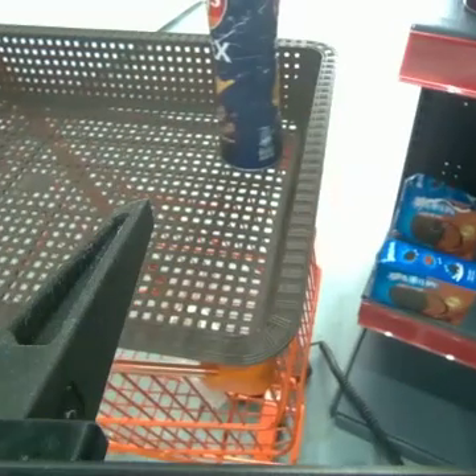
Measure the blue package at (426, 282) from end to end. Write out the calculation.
Actual size ≈ 13.1 cm
Opposite edges: (377, 267), (475, 297)
Size in pixels = √((475 − 377)² + (297 − 267)²) = 102 px
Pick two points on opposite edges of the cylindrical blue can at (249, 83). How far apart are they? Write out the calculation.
Actual size ≈ 5.1 cm
Opposite edges: (216, 85), (278, 83)
Size in pixels = √((278 − 216)² + (85 − 83)²) = 62 px
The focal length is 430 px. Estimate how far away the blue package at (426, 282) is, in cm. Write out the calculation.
Distance from the camera = focal length × actual size / size in pixels = 430 × 13.1 / 102 = 55.2 cm
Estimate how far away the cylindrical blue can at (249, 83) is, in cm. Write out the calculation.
Distance from the camera = focal length × actual size / size in pixels = 430 × 5.1 / 62 = 35.4 cm
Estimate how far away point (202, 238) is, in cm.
36.7
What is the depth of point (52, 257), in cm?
35.7
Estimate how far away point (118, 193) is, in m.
0.403
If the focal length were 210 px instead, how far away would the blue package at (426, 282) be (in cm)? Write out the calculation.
Distance from the camera = focal length × actual size / size in pixels = 210 × 13.1 / 102 = 27.0 cm
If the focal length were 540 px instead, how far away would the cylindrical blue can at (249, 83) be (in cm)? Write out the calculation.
Distance from the camera = focal length × actual size / size in pixels = 540 × 5.1 / 62 = 44.4 cm
